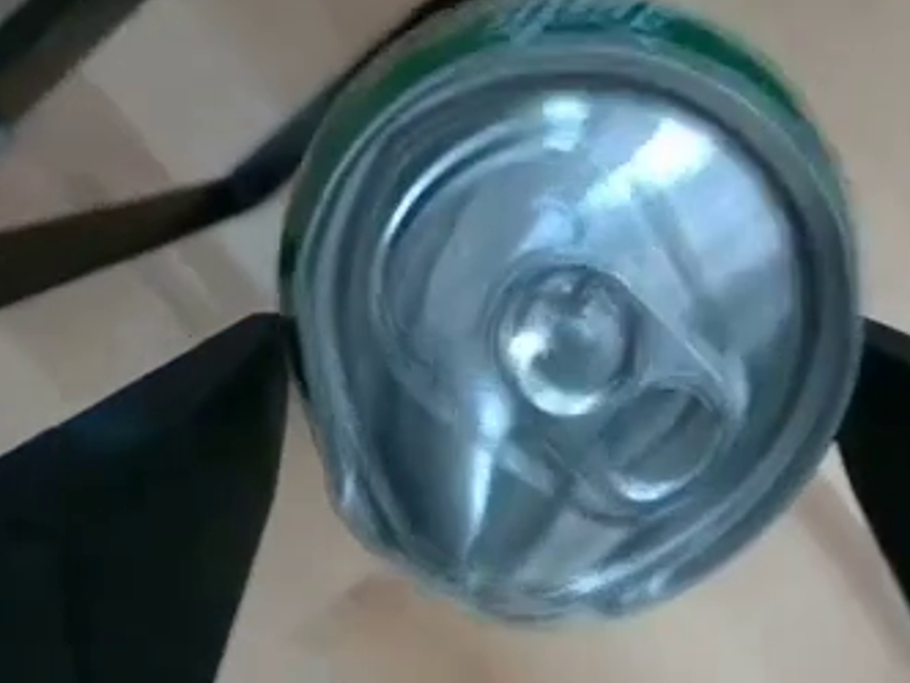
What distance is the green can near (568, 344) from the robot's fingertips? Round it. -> 2 centimetres
